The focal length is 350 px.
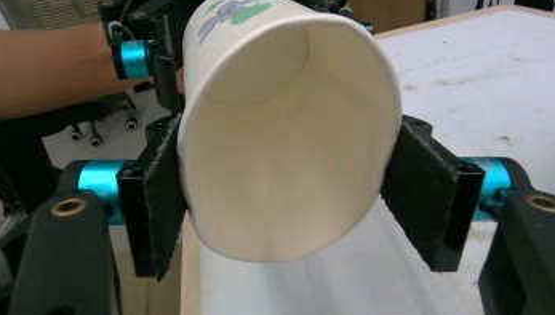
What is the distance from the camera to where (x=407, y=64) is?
450mm

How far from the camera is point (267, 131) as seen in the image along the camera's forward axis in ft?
0.477

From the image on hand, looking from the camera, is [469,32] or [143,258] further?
[469,32]

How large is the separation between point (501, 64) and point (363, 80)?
1.274ft

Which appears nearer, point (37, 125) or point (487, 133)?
point (487, 133)

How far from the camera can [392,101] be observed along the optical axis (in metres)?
0.095

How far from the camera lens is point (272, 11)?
0.082 m

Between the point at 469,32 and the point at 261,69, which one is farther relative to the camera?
the point at 469,32

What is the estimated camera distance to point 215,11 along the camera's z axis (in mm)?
113

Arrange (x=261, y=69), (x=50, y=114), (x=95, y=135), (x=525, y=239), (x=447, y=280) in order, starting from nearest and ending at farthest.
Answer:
(x=525, y=239) → (x=261, y=69) → (x=447, y=280) → (x=50, y=114) → (x=95, y=135)

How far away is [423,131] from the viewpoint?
0.098 metres

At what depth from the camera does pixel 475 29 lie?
51.5cm

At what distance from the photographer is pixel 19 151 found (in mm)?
394

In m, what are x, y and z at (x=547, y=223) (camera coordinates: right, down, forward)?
(0.050, 0.012, 0.067)

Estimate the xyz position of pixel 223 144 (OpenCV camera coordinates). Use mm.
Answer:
(-21, -5, 131)

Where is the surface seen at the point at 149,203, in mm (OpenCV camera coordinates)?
(-28, 10, 73)

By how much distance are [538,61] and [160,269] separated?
46.5 centimetres

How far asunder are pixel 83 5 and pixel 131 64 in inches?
91.55

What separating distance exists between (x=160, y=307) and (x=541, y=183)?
32.7cm

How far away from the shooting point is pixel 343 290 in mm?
201

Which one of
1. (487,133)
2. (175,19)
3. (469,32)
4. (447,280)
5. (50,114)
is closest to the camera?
(175,19)

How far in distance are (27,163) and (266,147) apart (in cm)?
40.9

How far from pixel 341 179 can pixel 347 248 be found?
12.1 cm
